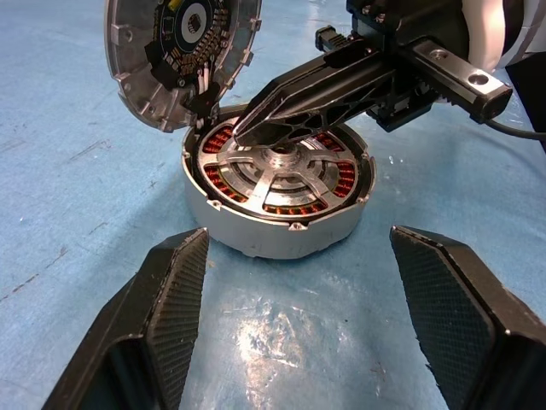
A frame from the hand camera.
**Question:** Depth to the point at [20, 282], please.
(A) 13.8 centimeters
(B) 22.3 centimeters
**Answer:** A

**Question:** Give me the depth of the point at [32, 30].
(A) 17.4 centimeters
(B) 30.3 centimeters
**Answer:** B

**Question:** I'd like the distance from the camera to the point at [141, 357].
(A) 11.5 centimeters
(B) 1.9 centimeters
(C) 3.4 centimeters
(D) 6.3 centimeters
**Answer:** D

